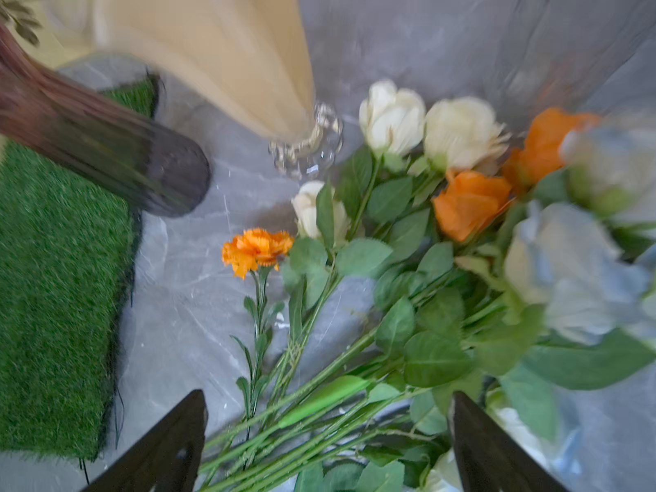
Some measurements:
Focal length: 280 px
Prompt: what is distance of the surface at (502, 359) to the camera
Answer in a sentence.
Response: Looking through the camera, the surface at (502, 359) is about 6.4 inches away.

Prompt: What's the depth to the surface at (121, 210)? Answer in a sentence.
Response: The camera is separated from the surface at (121, 210) by 14.9 inches.

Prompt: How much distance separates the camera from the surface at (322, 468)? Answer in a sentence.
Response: The depth of the surface at (322, 468) is 10.4 inches.

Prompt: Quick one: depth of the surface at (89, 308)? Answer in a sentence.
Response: The camera sees the surface at (89, 308) at a depth of 14.5 inches.

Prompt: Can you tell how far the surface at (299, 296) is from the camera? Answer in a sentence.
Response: The depth of the surface at (299, 296) is 10.7 inches.

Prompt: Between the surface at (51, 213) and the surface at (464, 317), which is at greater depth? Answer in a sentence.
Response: Comparing how far the surface at (51, 213) and the surface at (464, 317) are from the camera, the farther is the surface at (51, 213).

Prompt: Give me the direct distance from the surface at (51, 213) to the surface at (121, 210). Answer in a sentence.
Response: distance from the surface at (51, 213) to the surface at (121, 210) is roughly 5.8 inches

